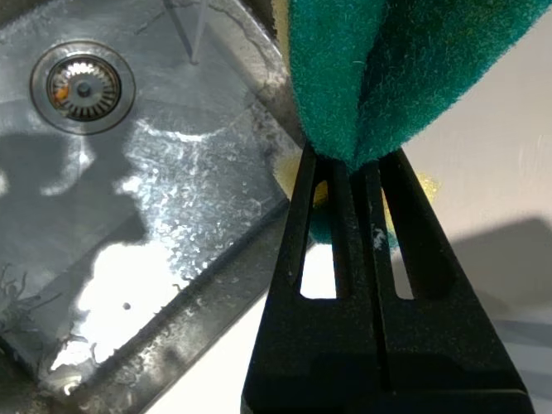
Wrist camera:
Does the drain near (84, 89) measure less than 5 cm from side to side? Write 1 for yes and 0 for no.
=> 0
